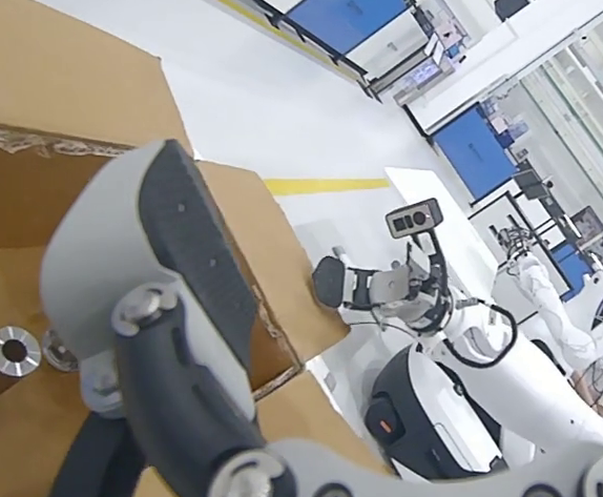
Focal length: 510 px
Which object has the greater depth, pixel (369,94) or pixel (304,127)? Answer: Pixel (369,94) is more distant.
Based on this photo, what's the distance between pixel (52,3) and pixel (139,136)? Answer: About 6.1 feet, straight-line.
What's the camera depth reading for pixel (52,3)? Answer: Pixel (52,3) sits about 6.4 feet away.
From where this photo was taken, how far away is pixel (139,136)? Answer: 1.6 feet or so.
Compared with pixel (574,67), is pixel (346,42) closer to the camera? Write 1 for yes and 0 for no. Answer: 1
How far is pixel (381,146) from me, looking through this camera? Answer: Maybe 16.6 feet.
